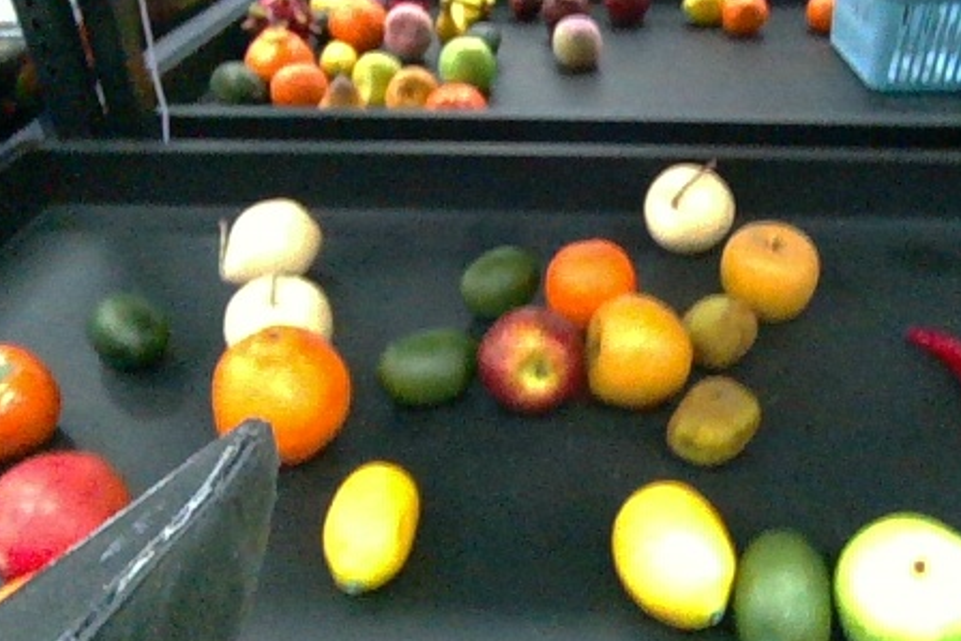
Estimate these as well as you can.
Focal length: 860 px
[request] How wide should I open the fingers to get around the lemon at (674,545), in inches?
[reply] 2.8 inches
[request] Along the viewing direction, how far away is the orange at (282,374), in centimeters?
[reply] 61.6 centimeters
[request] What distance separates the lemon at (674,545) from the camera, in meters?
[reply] 0.516 meters
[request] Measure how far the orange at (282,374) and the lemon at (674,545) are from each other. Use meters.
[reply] 0.303 meters
